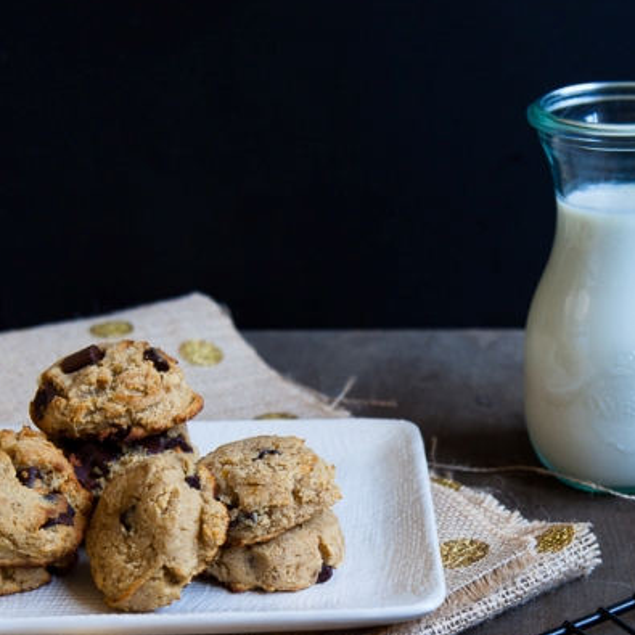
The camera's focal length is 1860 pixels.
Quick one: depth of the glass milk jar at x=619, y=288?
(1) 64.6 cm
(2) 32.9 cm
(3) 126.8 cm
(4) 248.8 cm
1

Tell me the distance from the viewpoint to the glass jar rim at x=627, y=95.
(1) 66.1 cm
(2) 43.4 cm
1

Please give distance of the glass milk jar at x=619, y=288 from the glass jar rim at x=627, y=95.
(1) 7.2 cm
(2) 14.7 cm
1

